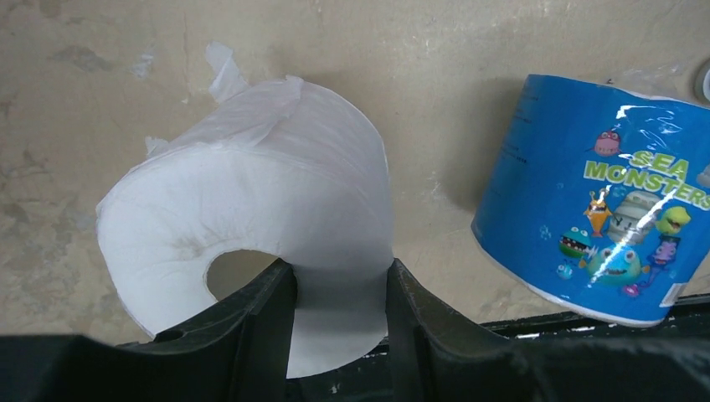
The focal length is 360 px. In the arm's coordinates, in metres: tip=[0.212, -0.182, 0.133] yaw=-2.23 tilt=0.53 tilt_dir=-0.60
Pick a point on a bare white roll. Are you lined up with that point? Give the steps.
Bare white roll: at (267, 182)
Spot straight below the gripper: (341, 262)
Offset right in the image ≈ -0.021 m
Offset up in the image ≈ 0.039 m
Image right, in the arm's axes = (cos(yaw), sin(yaw)) = (cos(-2.23), sin(-2.23)) = (-0.612, -0.790)
Image up, in the arm's axes = (-sin(yaw), cos(yaw)) = (0.790, -0.612)
Move = offset right × image right + offset up × image up = -0.021 × (-0.612, -0.790) + 0.039 × (0.790, -0.612) = (0.044, -0.007) m
New position = tip + move = (0.212, -0.182) + (0.044, -0.007) = (0.256, -0.189) m
Distance to move = √(0.044² + (-0.007)²) = 0.045 m
Lined up (within 0.02 m)? 0.045 ≥ 0.02, so no
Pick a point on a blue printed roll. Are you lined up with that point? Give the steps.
Blue printed roll: at (590, 224)
Spot straight below the gripper: (341, 262)
Offset right in the image ≈ 0.112 m
Offset up in the image ≈ 0.011 m
Image right, in the arm's axes = (cos(yaw), sin(yaw)) = (cos(-2.23), sin(-2.23)) = (-0.612, -0.790)
Image up, in the arm's axes = (-sin(yaw), cos(yaw)) = (0.790, -0.612)
Move = offset right × image right + offset up × image up = 0.112 × (-0.612, -0.790) + 0.011 × (0.790, -0.612) = (-0.060, -0.095) m
New position = tip + move = (0.212, -0.182) + (-0.060, -0.095) = (0.152, -0.277) m
Distance to move = √((-0.060)² + (-0.095)²) = 0.112 m
Lined up (within 0.02 m)? 0.112 ≥ 0.02, so no
